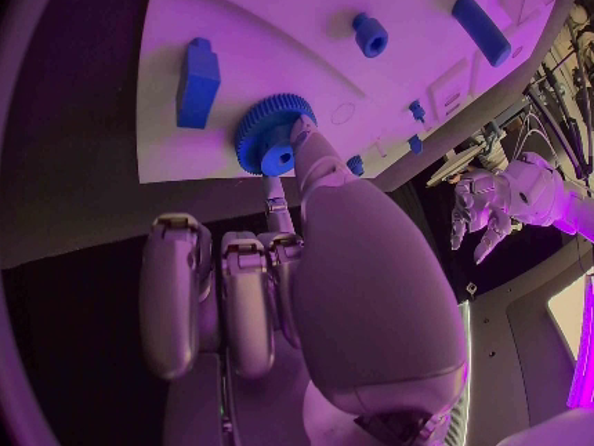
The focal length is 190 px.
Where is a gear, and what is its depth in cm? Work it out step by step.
Position in the image: (271, 134)
Opposite edges: (250, 171), (293, 94)
Span in the image = √((293 - 250)² + (171 - 94)²) = 88 px
Physical span ≈ 5.5 cm
Depth = focal length · physical span / span in the image = 190 · 5.5 / 88 = 11.9 cm
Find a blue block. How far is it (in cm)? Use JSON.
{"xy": [199, 83], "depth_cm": 5.0}
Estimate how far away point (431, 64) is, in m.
0.124
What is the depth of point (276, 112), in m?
0.101
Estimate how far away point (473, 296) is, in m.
2.065
